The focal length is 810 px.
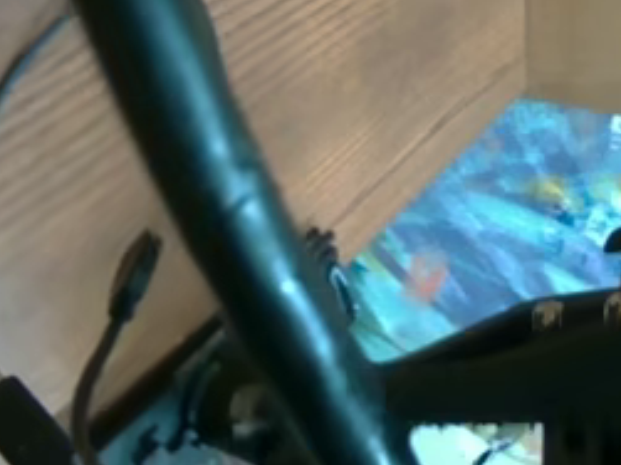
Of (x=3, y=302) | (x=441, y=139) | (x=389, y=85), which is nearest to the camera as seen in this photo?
(x=3, y=302)

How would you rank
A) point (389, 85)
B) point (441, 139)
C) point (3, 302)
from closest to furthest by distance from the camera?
point (3, 302)
point (389, 85)
point (441, 139)

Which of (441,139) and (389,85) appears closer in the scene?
(389,85)

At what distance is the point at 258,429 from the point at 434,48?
399mm

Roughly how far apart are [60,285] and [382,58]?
322 mm

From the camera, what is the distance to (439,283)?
1.190 m

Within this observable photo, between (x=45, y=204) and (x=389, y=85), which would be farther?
(x=389, y=85)

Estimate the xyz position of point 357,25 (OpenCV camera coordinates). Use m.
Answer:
(0.037, -0.158, 0.619)

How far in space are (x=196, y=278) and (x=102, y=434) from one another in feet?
0.359

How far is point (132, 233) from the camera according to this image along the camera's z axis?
0.490m

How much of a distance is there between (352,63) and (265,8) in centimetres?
10.9

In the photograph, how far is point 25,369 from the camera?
457 millimetres

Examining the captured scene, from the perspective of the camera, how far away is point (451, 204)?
110.0 cm

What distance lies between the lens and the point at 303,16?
1.855 feet

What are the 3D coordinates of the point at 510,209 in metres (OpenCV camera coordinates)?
(0.267, -0.031, 1.046)

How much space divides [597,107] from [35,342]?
2.165 feet

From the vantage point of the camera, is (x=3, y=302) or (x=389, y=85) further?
(x=389, y=85)

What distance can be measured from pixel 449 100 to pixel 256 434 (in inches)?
16.40

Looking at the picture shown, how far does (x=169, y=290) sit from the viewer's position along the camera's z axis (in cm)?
52.4

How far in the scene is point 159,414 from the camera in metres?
0.507

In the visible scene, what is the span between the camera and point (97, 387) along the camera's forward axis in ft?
1.630

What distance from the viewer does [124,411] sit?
0.506 metres

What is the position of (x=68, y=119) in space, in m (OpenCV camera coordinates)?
(-0.120, -0.058, 0.440)
